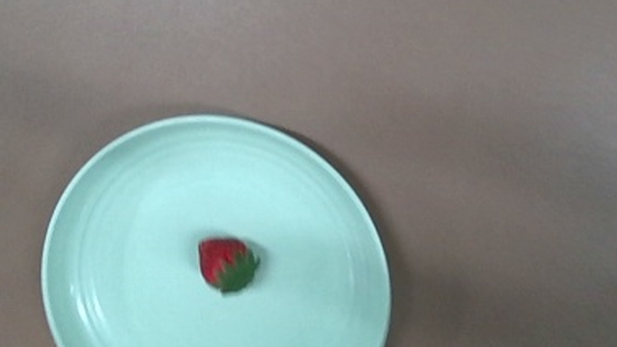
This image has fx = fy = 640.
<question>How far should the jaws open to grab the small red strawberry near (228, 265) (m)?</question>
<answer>Probably around 0.032 m.</answer>
